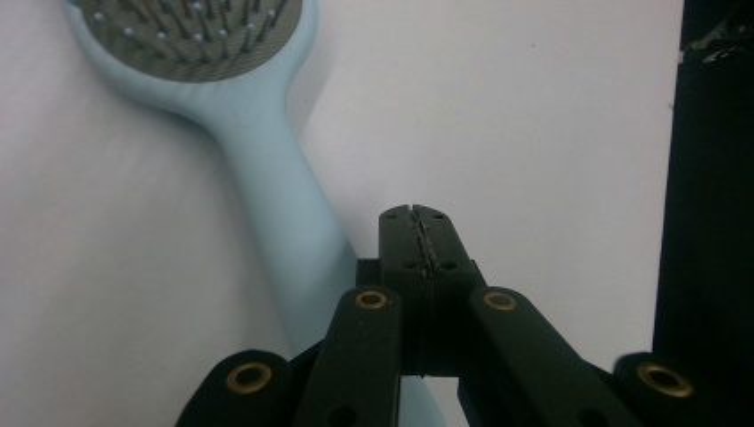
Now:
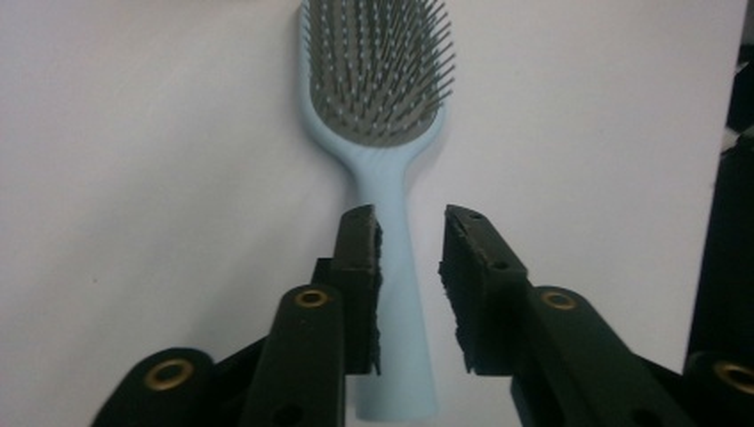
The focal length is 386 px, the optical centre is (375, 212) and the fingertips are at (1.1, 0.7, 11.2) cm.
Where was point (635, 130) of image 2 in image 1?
[577, 43]
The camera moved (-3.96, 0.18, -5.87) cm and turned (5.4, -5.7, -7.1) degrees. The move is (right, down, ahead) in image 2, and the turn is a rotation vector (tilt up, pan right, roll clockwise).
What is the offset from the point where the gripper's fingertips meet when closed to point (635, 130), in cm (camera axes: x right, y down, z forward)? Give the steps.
In image 1: (577, 43)
Lens distortion: small
With the camera's turn undone = (577, 43) rotated by (-5.4, 5.7, 7.1) degrees = (639, 105)
Disparity in y = 105 - 130 = -25 px
Pixels from centre = 105 - 212 = -107 px
Depth = (focal length × move down - pixels from centre × move ahead) / disparity = (386 × 0.18 - (-107) × (-5.87)) / (-25) = (69.48 - 628.09) / (-25) = -558.61 / (-25) = 22.3 cm
Right of the camera ≈ 15.2 cm
Down from the camera ≈ -4.8 cm
From the fingertips = (right, down, depth) - fingertips = (15.2, -4.8, 22.3) - (1.1, 0.7, 11.2) = (14.1, -5.5, 11.1) cm
Would the fingertips close on that exact spot? no
